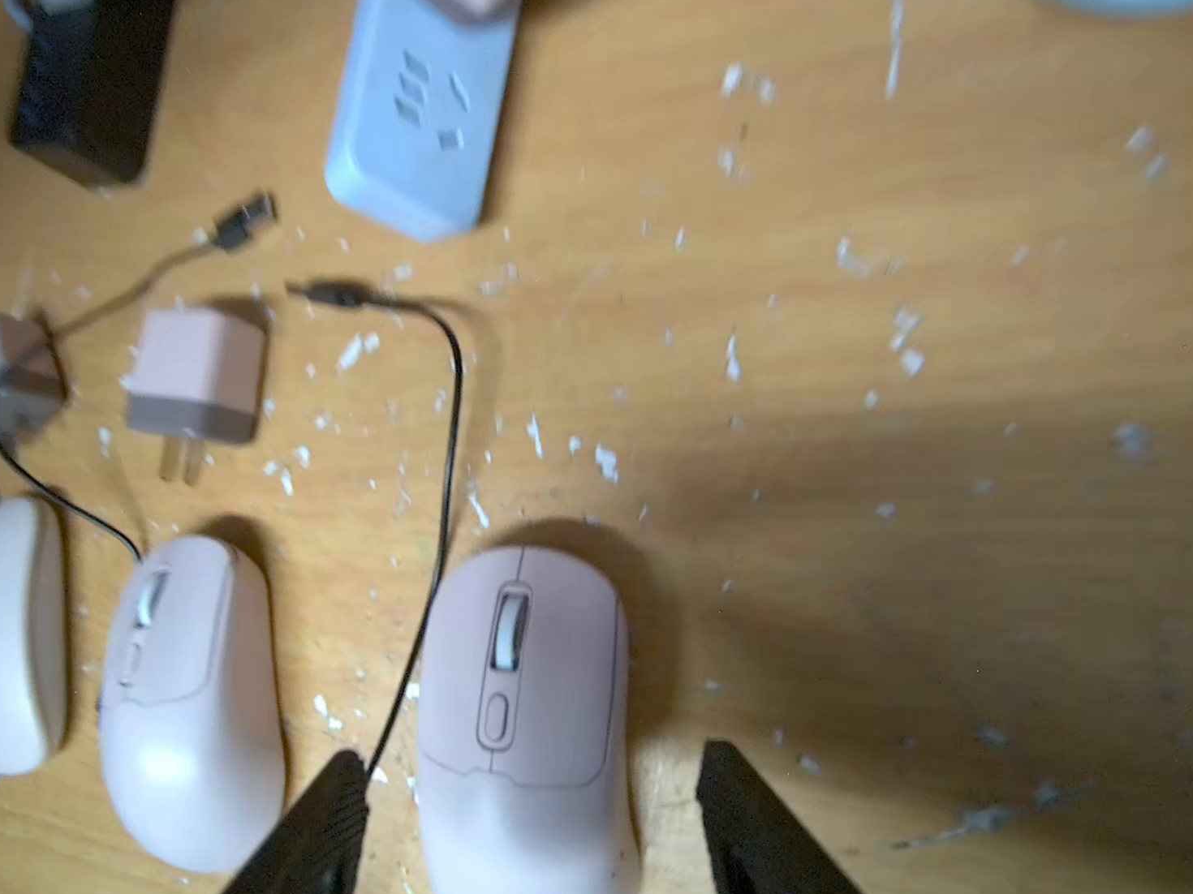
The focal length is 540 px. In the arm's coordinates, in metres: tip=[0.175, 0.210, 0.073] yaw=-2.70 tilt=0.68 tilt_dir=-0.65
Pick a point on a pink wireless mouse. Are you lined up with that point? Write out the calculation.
Pink wireless mouse: pixel (524, 700)
Going straight down, the gripper lands at: (577, 713)
Gap right in the picture ≈ -0.012 m
Gap up in the picture ≈ 0.002 m
Picture right, in the arm's axes = (cos(yaw), sin(yaw)) = (cos(-2.70), sin(-2.70)) = (-0.904, -0.427)
Picture up, in the arm's axes = (-sin(yaw), cos(yaw)) = (0.427, -0.904)
Move = gap right × picture right + gap up × picture up = -0.012 × (-0.904, -0.427) + 0.002 × (0.427, -0.904) = (0.012, 0.003) m
New position = tip + move = (0.175, 0.210) + (0.012, 0.003) = (0.187, 0.213) m
Length of the move = √(0.012² + 0.003²) = 0.012 m
Lined up (within 0.02 m)? 0.012 < 0.02, so yes
